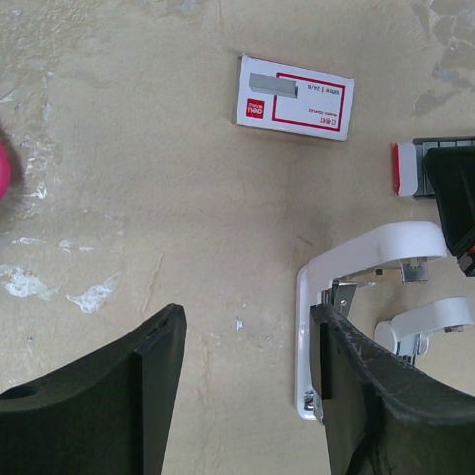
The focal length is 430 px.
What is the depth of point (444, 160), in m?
0.247
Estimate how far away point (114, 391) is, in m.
0.078
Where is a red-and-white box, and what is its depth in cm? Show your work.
Location: (295, 99)
Edge pixels: (239, 89), (350, 106)
Apparent size = sqrt((350 - 239)**2 + (106 - 89)**2) = 112 px
True size ~ 6.7 cm
Distance = focal length * true size / apparent size = 430 * 6.7 / 112 = 25.7 cm
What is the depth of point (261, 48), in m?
0.249
